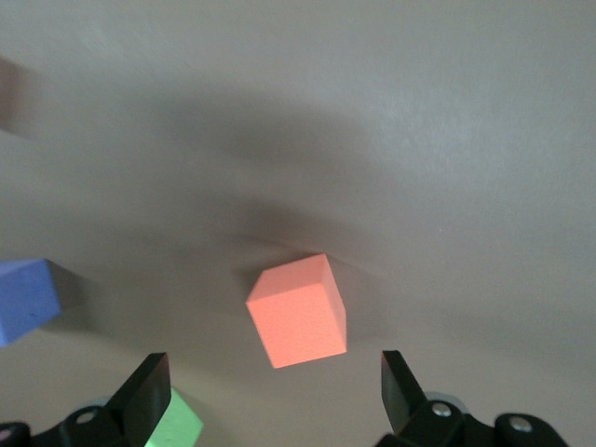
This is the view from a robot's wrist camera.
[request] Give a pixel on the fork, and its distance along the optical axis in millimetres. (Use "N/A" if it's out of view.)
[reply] N/A
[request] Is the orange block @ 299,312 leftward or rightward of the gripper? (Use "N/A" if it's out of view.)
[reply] right
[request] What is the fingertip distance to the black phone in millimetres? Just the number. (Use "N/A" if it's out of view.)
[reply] N/A
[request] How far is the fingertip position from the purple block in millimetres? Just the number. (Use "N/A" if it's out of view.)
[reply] 294
